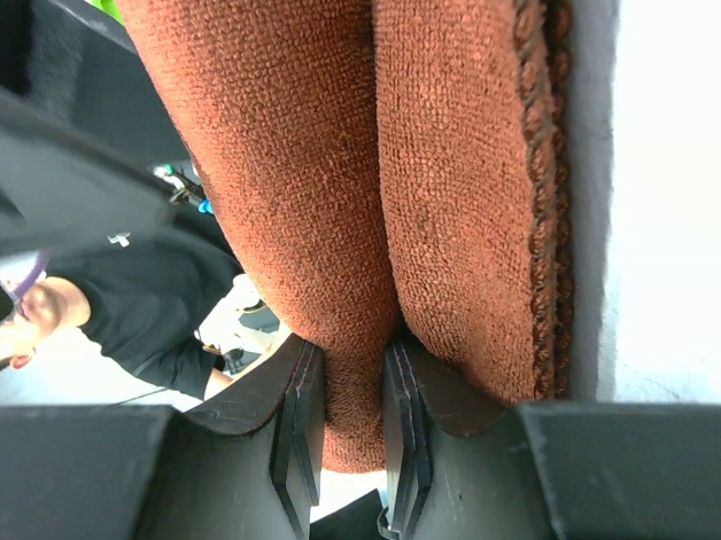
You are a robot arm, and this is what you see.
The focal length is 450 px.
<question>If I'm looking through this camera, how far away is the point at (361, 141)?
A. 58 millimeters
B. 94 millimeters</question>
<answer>B</answer>
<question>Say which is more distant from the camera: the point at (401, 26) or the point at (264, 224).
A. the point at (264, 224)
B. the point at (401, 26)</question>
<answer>A</answer>
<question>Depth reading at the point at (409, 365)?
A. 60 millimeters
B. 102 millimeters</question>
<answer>B</answer>
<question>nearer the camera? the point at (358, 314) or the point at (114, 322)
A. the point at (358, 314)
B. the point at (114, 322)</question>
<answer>A</answer>
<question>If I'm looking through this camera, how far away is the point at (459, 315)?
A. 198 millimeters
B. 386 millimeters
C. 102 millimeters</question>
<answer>C</answer>
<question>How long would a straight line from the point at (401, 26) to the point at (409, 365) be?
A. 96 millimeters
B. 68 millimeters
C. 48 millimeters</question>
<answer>B</answer>
